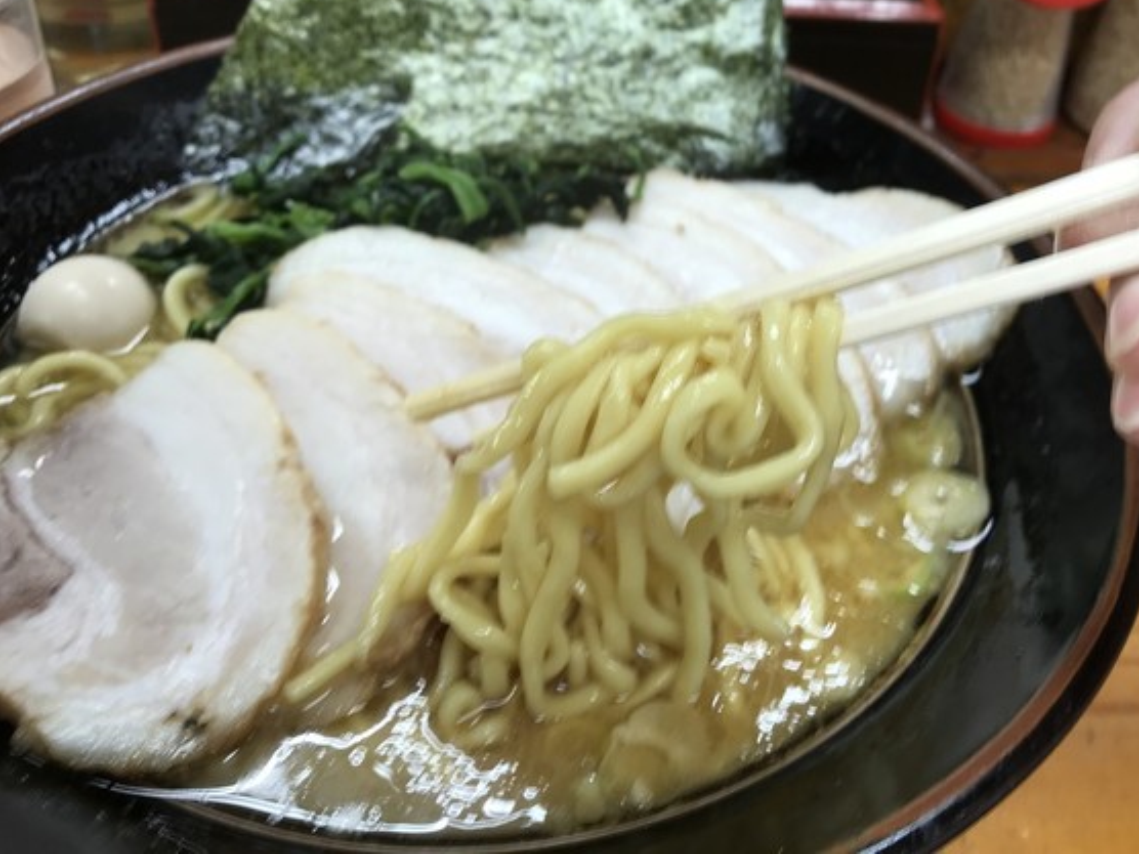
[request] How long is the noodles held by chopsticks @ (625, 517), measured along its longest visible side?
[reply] 10.7 cm
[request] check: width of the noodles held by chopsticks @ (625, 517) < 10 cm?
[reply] yes
